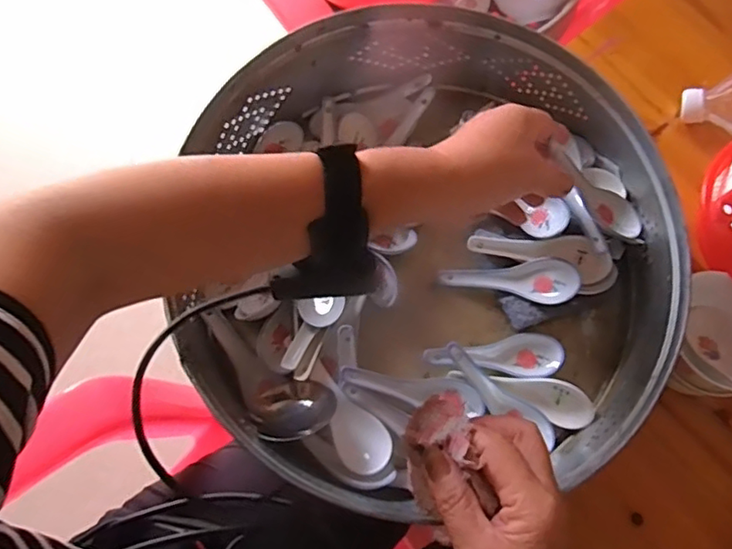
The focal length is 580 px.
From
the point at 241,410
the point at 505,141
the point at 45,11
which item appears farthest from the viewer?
the point at 45,11

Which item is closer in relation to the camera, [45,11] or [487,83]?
[487,83]

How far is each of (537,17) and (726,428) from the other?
51.0 cm

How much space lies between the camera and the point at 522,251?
50.4cm

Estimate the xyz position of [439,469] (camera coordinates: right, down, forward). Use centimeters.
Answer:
(4.4, 11.4, 33.8)

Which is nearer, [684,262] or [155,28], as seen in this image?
[684,262]

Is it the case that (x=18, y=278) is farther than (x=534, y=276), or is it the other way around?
(x=534, y=276)

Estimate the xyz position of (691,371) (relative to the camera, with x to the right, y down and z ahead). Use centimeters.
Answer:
(25.3, 7.5, 42.8)

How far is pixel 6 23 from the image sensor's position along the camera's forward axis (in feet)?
5.424

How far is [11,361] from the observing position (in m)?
0.241

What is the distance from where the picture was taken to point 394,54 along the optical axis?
0.541m

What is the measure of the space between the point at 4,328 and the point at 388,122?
0.403m

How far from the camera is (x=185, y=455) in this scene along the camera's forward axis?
627mm

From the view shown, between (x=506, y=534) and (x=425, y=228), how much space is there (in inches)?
11.31

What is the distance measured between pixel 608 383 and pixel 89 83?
1694 millimetres

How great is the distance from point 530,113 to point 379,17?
187 millimetres

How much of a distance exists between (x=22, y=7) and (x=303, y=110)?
1489 millimetres

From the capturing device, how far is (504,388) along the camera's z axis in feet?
1.632

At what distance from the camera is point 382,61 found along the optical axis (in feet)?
1.800

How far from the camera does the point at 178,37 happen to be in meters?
1.795

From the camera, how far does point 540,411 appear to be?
493 millimetres

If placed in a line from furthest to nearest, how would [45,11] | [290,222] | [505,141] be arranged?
[45,11]
[505,141]
[290,222]

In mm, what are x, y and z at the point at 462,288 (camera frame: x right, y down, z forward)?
(90, 13, 528)
